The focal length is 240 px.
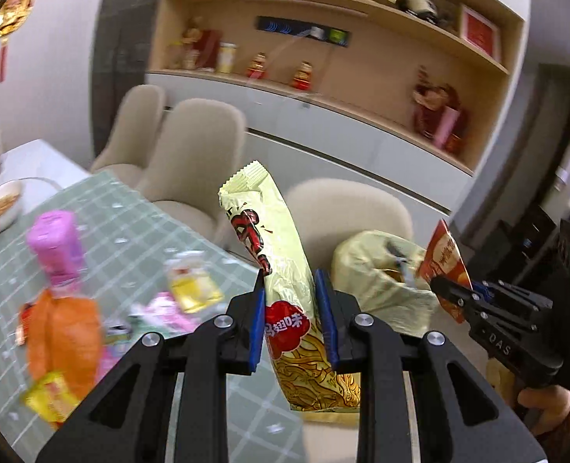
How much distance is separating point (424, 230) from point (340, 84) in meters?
0.778

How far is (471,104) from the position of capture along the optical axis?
0.751 metres

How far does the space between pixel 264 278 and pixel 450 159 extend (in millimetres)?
936

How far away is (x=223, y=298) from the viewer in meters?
0.344

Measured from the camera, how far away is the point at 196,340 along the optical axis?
0.223 ft

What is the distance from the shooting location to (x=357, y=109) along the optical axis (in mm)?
912

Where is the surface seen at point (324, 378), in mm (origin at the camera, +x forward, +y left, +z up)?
(107, -20, -77)

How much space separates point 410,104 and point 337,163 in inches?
19.44

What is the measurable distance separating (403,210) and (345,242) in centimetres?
17.8

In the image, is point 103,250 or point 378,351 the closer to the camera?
point 378,351

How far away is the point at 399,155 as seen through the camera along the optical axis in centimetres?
79.8

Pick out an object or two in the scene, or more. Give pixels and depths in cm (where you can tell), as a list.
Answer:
- green checked table [130, 236]: 37.8 cm
- small yellow packet [48, 399]
- orange bag [64, 337]
- yellow noodle snack bag [282, 267]: 11.1 cm
- pink container [58, 243]

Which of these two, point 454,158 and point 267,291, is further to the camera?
point 454,158

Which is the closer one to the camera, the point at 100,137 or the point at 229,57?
the point at 229,57

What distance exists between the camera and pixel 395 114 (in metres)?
0.948

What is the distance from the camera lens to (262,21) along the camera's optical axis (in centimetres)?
86.2

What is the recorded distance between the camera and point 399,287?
35.0cm

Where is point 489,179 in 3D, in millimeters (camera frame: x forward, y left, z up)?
(1796, -2168, 524)
